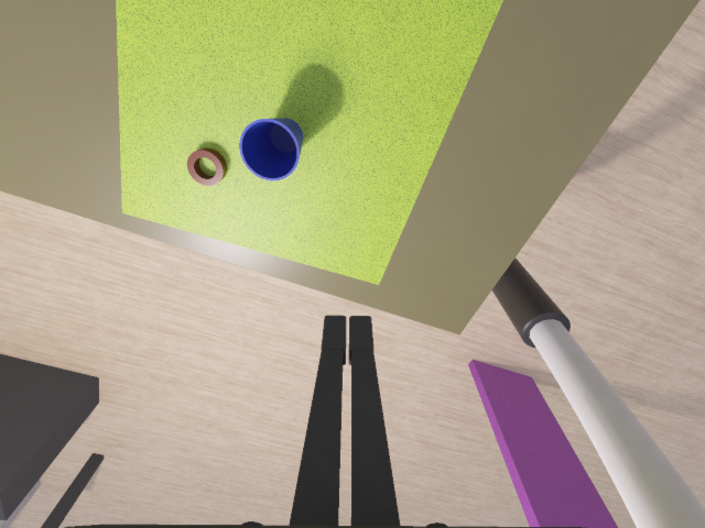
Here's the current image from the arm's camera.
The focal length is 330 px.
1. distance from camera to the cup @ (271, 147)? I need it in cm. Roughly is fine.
47 cm
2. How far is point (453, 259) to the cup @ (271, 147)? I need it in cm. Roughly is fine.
35 cm
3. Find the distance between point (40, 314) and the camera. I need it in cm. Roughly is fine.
156 cm
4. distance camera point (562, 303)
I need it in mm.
1484 mm
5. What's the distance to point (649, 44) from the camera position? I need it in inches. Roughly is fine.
17 in
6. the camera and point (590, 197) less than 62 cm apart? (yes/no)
no
